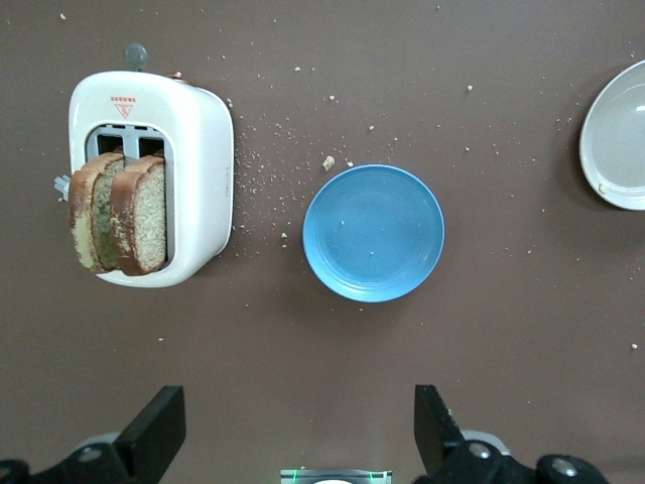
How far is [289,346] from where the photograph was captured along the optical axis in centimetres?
61.9

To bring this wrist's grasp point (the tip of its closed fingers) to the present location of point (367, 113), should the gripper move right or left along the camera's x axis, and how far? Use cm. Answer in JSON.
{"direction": "right", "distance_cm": 6.6}

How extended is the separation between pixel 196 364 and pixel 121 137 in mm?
378

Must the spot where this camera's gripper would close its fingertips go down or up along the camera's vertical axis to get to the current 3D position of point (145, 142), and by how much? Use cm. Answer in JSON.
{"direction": "up", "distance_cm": 16.7}

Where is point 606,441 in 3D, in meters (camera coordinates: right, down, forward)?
(0.478, 0.332, 0.662)

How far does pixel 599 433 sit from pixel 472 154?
1.732 ft

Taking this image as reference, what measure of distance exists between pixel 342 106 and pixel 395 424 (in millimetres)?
514

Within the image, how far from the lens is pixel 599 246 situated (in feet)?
1.883

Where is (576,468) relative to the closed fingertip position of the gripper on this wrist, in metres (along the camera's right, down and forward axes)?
(0.071, -0.009, -0.071)

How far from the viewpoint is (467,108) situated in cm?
52.6

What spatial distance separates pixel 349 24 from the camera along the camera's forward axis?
501 mm

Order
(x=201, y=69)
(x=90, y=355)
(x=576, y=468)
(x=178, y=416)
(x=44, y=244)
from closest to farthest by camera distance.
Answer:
(x=576, y=468) → (x=178, y=416) → (x=201, y=69) → (x=44, y=244) → (x=90, y=355)

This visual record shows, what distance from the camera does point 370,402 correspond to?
2.116ft

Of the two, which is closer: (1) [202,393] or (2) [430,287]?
(2) [430,287]

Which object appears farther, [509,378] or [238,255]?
[509,378]

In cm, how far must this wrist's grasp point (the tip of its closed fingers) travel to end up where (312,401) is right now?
51.9

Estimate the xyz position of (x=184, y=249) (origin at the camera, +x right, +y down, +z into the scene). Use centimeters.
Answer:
(-14.9, 0.3, 41.2)

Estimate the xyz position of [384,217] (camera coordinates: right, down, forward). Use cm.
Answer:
(8.3, -4.2, 55.9)

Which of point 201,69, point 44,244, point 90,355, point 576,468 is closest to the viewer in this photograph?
point 576,468

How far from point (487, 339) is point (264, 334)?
1.153 feet

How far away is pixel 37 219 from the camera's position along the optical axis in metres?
0.566

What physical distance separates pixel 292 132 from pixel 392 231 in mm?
197

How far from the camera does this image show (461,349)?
61.9 centimetres

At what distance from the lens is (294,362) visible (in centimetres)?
62.6

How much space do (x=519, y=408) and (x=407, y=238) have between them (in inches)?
14.11

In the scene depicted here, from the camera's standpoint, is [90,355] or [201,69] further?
[90,355]

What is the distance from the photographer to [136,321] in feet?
1.996
